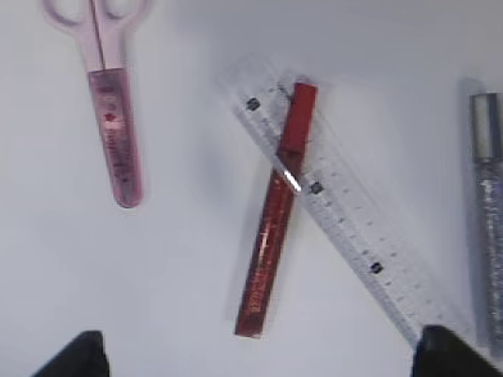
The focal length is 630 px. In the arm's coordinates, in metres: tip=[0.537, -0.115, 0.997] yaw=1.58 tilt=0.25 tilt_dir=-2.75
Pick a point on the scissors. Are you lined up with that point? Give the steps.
Scissors: pixel (106, 85)
Spot straight below the gripper: (285, 188)
Gap right in the picture ≈ -0.090 m
Gap up in the picture ≈ 0.049 m
Picture right, in the arm's axes = (cos(yaw), sin(yaw)) = (cos(1.58), sin(1.58)) = (-0.009, 1.000)
Picture up, in the arm's axes = (-sin(yaw), cos(yaw)) = (-1.000, -0.009)
Move = gap right * picture right + gap up * picture up = -0.090 * (-0.009, 1.000) + 0.049 * (-1.000, -0.009) = (-0.048, -0.090) m
New position = tip + move = (0.537, -0.115) + (-0.048, -0.090) = (0.489, -0.205) m
Distance to move = sqrt((-0.048)^2 + (-0.090)^2) = 0.102 m
Lined up (within 0.02 m)? 0.102 >= 0.02, so no
